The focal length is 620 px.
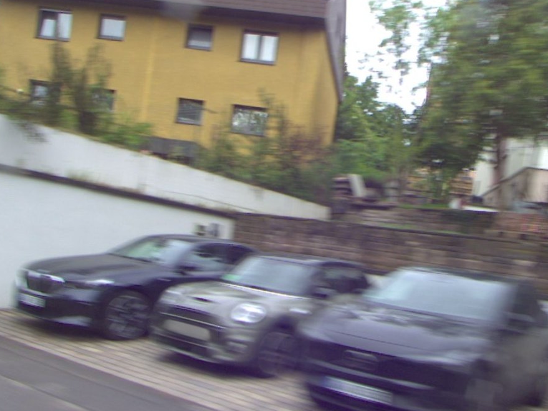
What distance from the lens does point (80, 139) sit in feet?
36.3

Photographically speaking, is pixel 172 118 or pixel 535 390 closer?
pixel 535 390

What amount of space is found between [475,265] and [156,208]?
614cm

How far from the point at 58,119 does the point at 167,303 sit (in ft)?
15.8

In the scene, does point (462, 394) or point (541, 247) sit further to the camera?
point (541, 247)

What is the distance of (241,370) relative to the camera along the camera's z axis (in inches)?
293

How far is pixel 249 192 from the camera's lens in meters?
14.8

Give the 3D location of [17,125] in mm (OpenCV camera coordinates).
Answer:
(-4041, -1183, 10131)

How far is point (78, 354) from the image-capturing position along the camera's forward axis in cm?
729

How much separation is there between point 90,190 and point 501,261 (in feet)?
23.6

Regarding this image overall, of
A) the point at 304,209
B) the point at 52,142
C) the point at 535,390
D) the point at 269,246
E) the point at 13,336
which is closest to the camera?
the point at 535,390

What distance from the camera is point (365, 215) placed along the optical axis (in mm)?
16773

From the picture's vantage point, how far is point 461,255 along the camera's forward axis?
10.6m

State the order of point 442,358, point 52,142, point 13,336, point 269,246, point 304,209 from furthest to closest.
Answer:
point 304,209 > point 269,246 > point 52,142 > point 13,336 > point 442,358

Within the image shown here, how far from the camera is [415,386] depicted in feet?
16.1

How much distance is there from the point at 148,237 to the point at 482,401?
321 inches

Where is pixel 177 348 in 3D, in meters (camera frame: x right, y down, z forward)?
(-1.15, 1.64, 7.27)

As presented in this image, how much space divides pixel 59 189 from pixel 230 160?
4647 mm

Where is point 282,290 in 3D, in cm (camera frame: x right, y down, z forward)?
(13, 125, 924)

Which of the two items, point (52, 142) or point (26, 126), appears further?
point (52, 142)

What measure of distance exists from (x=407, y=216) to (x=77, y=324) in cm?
1007

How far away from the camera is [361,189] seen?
1755 cm

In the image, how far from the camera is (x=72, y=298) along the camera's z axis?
8.06 m
